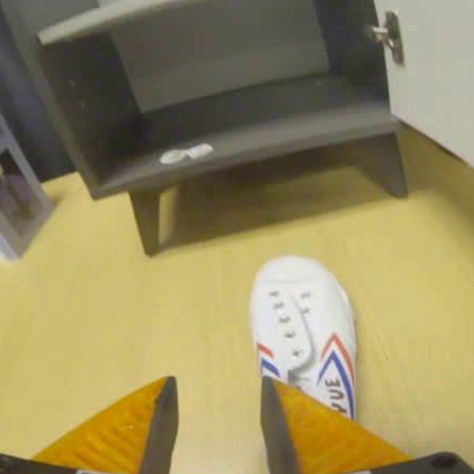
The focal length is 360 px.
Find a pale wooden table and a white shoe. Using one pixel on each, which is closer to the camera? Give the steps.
Pale wooden table: at (45, 349), depth ≈ 37.3 cm
White shoe: at (302, 330), depth ≈ 24.7 cm
Comparison: 24.7 < 37.3
Closer: white shoe
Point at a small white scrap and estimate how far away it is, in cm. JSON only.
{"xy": [186, 154], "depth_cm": 39.0}
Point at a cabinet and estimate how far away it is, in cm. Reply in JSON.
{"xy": [201, 30], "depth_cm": 50.3}
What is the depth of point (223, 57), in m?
0.54
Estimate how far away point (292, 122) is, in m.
0.40
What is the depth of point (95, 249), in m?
0.51
